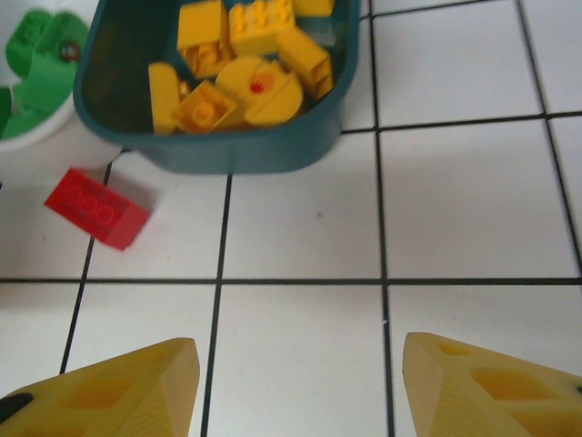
In the photo, the yellow brick at (x=255, y=23) appears, relative to the white tub at (x=35, y=158), more to the right.
the on-screen vertical direction for getting the yellow brick at (x=255, y=23) to the white tub at (x=35, y=158) is down
